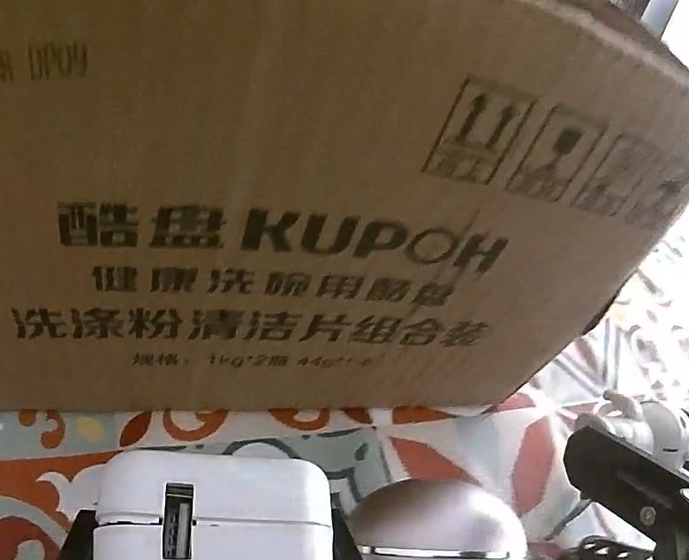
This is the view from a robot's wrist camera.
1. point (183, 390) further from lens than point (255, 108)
Yes
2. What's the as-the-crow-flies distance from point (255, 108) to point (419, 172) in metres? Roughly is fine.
Approx. 0.04 m
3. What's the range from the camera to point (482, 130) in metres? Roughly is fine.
Approx. 0.10 m
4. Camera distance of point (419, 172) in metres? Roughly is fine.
Approx. 0.11 m
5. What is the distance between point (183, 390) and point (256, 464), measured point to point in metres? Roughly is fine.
Approx. 0.07 m
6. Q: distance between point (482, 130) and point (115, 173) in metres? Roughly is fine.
Approx. 0.07 m
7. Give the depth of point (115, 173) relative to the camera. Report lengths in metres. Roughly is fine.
Approx. 0.09 m
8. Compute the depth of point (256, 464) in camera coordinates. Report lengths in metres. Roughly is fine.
Approx. 0.09 m
